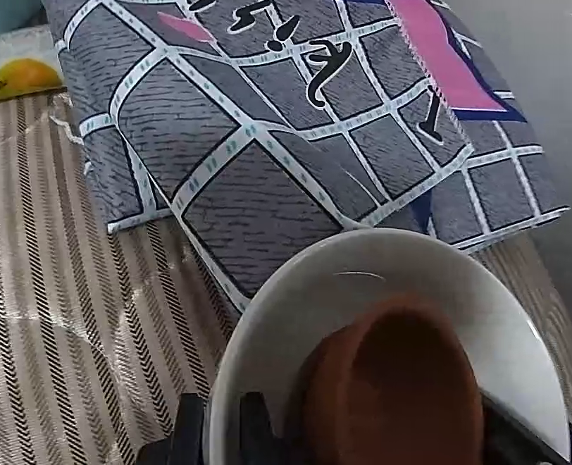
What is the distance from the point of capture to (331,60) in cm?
20.2

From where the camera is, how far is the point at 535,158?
0.240 meters

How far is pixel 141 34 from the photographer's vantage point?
5.31 inches

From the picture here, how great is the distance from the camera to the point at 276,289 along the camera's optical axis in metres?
0.104

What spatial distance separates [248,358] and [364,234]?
4.9 cm

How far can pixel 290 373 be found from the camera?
12.1 cm

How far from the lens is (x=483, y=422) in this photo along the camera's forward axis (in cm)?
12.3

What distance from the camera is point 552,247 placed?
372 millimetres

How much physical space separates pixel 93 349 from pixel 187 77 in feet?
0.317

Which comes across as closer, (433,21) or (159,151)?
(159,151)

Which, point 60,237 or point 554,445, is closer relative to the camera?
point 554,445

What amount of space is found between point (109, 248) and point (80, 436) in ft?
0.237

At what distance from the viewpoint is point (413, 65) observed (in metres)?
0.218

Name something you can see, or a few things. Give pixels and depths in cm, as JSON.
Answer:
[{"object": "white bowl", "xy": [403, 273], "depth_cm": 13.6}, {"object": "folded grey checked cloth", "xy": [283, 103], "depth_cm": 17.5}, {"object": "small brown bowl", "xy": [410, 392], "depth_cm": 12.8}]

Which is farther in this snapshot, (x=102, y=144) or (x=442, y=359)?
(x=102, y=144)

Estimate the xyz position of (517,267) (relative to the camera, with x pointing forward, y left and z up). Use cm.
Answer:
(24.9, -14.9, -1.7)

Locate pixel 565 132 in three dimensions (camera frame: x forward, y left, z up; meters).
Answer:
(0.338, -0.264, 0.102)
